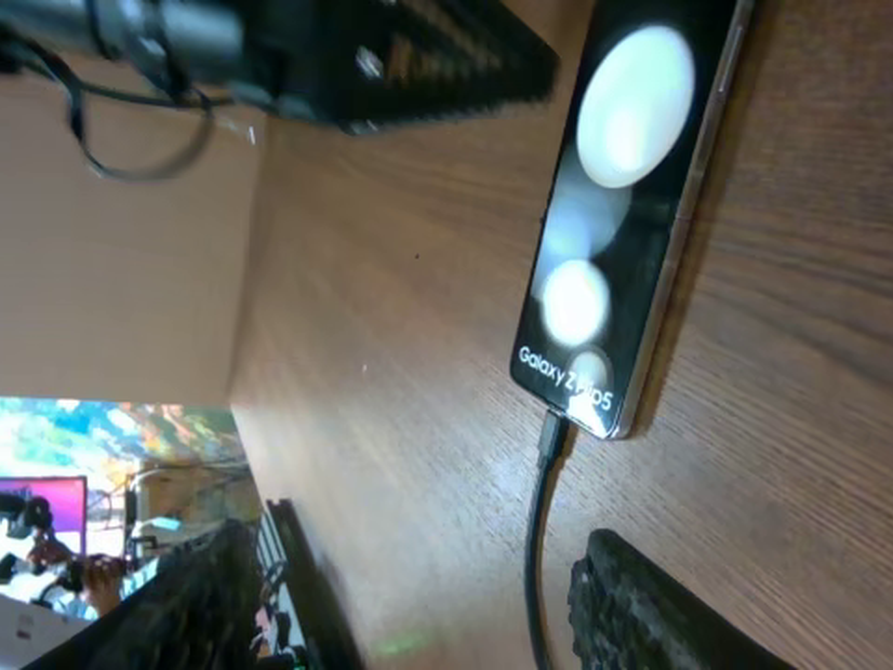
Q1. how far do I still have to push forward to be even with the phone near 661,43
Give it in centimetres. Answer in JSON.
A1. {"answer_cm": 16.2}

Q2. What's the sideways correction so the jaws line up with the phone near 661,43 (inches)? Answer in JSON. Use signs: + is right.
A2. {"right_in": 3.2}

